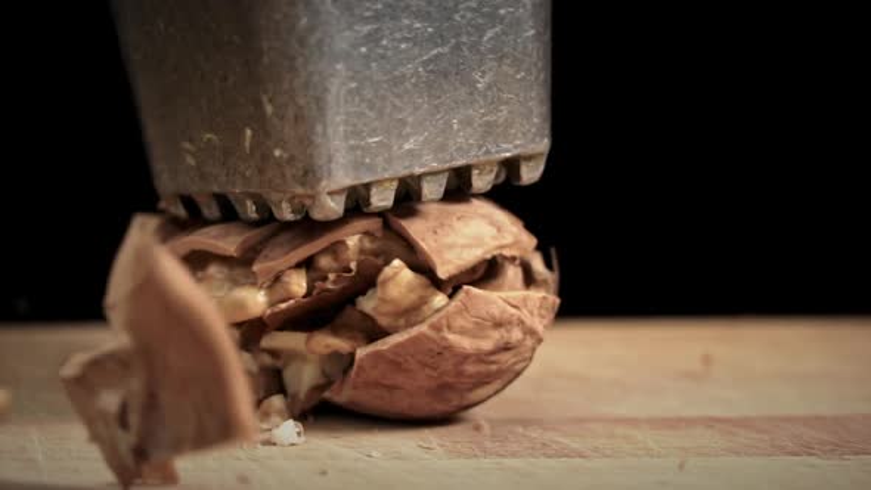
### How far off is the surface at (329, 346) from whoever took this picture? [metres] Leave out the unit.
0.208

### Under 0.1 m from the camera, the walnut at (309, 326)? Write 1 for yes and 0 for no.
0

